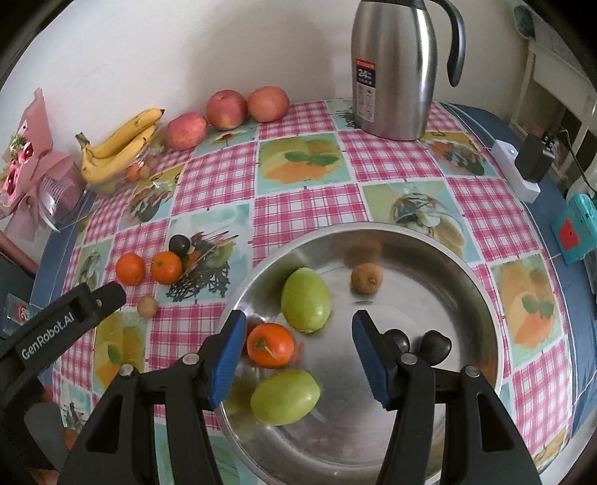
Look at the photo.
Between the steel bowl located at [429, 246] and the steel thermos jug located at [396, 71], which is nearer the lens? the steel bowl
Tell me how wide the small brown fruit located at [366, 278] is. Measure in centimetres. 2.7 centimetres
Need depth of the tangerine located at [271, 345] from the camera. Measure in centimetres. 15.6 centimetres
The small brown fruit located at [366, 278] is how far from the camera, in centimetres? 17.8 centimetres
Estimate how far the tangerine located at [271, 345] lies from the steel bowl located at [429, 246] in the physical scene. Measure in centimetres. 15.2 centimetres
